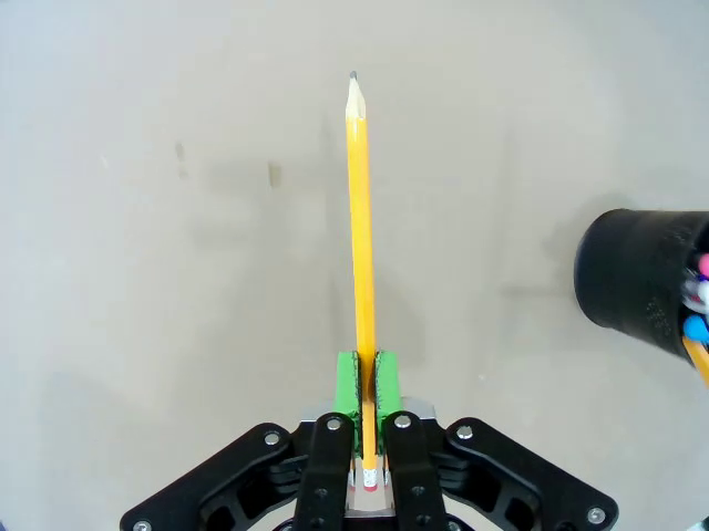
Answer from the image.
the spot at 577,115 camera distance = 8.4 inches.
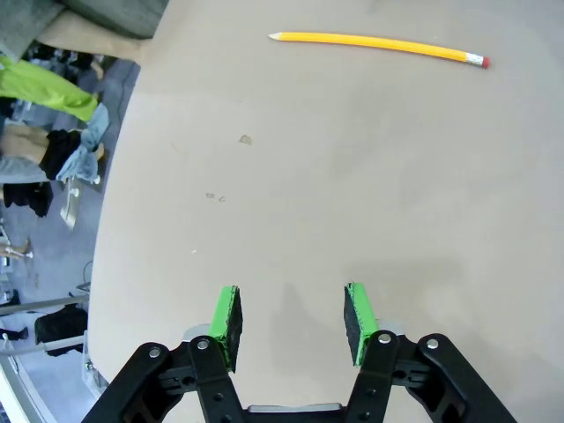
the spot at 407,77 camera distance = 7.9 inches.
